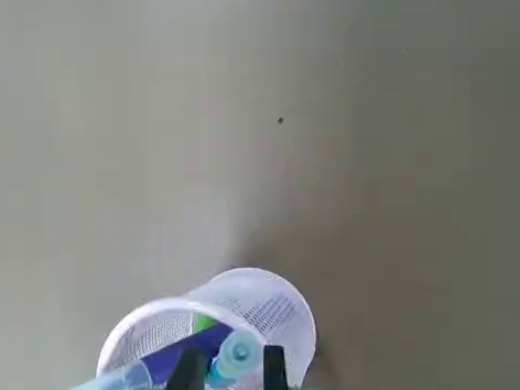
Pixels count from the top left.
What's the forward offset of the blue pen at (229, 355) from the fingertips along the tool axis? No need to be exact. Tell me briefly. 2 centimetres along the approach axis.
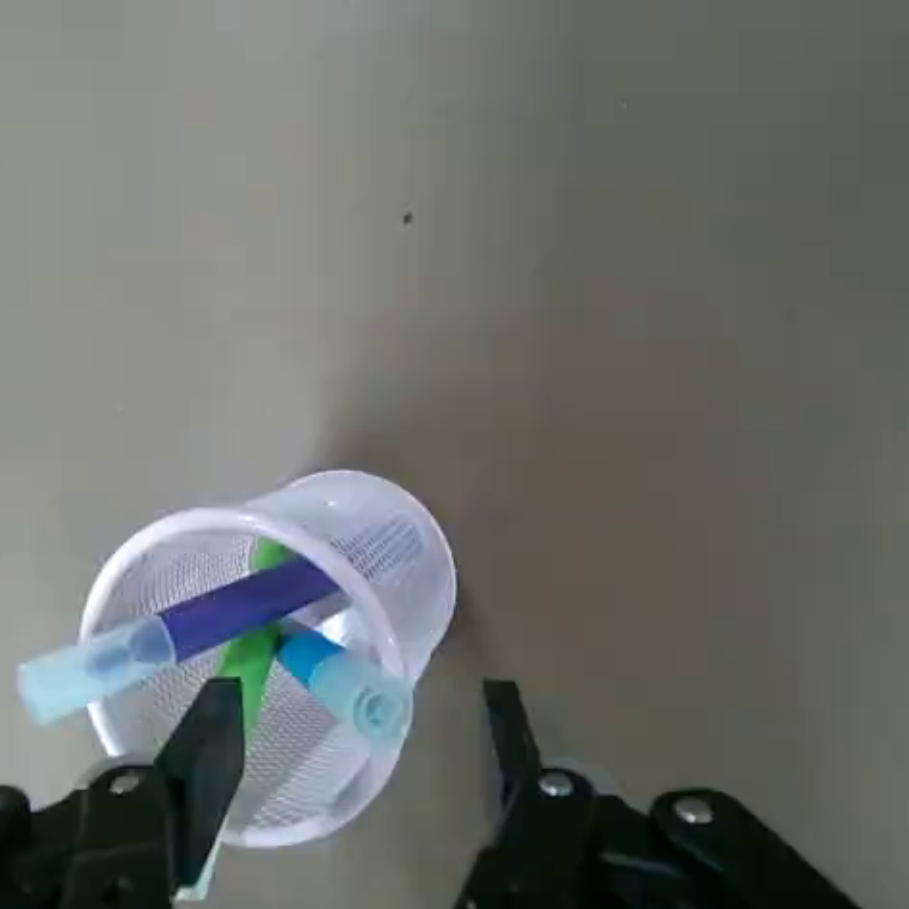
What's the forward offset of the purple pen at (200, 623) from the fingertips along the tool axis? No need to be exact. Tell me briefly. 5 centimetres along the approach axis.
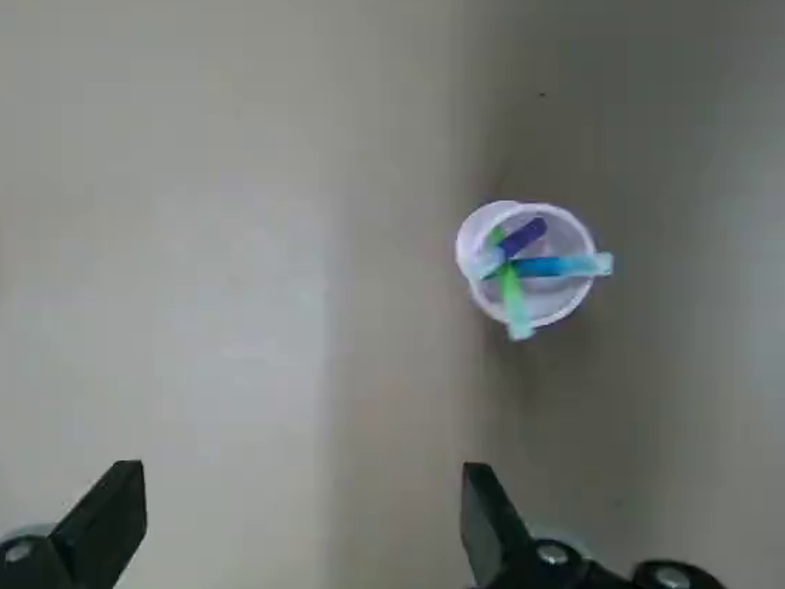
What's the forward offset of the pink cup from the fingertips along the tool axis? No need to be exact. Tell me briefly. 25 centimetres along the approach axis.
